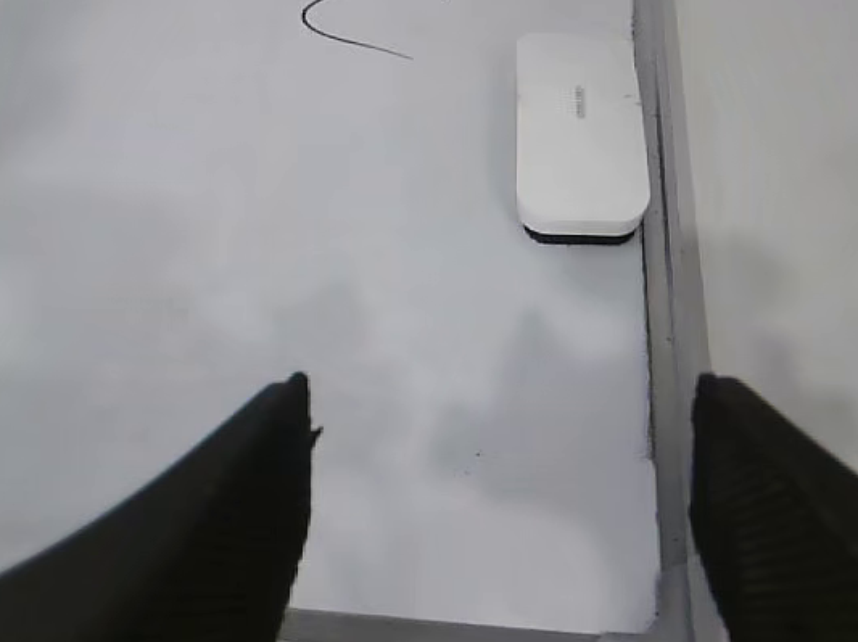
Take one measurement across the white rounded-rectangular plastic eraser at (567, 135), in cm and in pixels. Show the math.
Physical size ≈ 6.0 cm
Edges: (517, 135), (644, 135)
Apparent size = 644 − 517 = 127 px
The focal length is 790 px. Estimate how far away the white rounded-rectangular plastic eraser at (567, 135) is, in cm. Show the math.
Distance from the camera = focal length × physical size ÷ apparent size = 790 × 6.0 ÷ 127 = 37.3 cm
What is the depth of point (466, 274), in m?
0.366
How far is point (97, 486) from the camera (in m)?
0.303
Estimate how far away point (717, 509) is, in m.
0.108
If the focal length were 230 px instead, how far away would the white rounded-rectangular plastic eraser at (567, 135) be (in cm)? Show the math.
Distance from the camera = focal length × physical size ÷ apparent size = 230 × 6.0 ÷ 127 = 10.9 cm
